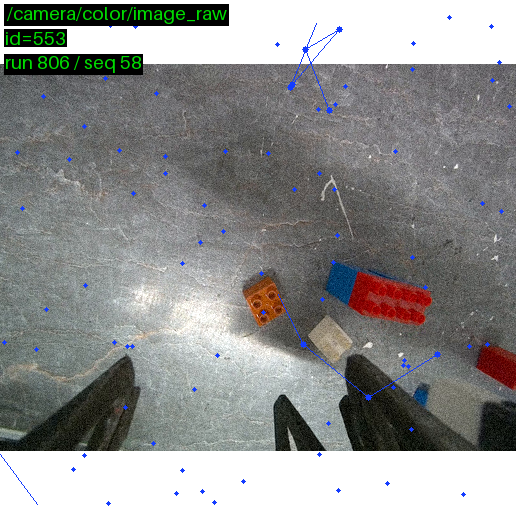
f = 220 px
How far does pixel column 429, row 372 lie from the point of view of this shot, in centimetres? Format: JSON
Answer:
{"estimate_cm": 31.1}
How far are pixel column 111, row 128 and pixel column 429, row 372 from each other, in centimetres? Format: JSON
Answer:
{"estimate_cm": 44.6}
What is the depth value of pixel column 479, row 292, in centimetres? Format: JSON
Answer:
{"estimate_cm": 30.4}
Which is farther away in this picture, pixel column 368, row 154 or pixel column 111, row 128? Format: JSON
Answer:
{"estimate": "pixel column 368, row 154"}
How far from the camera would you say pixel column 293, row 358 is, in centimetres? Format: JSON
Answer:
{"estimate_cm": 25.5}
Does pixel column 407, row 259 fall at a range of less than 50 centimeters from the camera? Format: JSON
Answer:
{"estimate": true}
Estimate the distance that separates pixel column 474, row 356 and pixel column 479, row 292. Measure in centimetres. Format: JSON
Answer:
{"estimate_cm": 8.7}
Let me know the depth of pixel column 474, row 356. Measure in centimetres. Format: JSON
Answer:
{"estimate_cm": 32.5}
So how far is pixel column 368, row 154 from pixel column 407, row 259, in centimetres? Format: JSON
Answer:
{"estimate_cm": 12.2}
